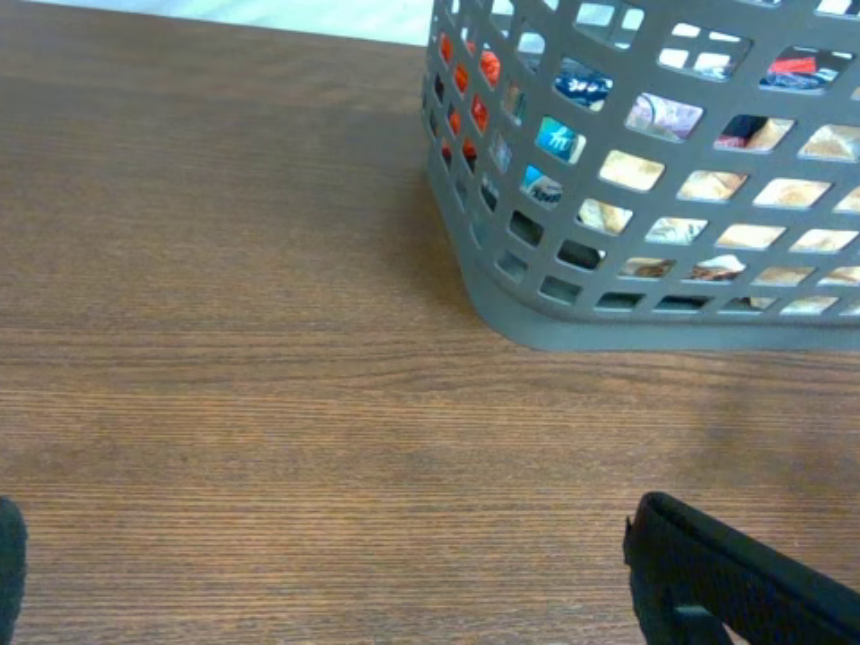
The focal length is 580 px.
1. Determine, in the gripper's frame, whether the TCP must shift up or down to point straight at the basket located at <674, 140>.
up
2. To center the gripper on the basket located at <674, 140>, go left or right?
right
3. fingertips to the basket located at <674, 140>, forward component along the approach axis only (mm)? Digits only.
136
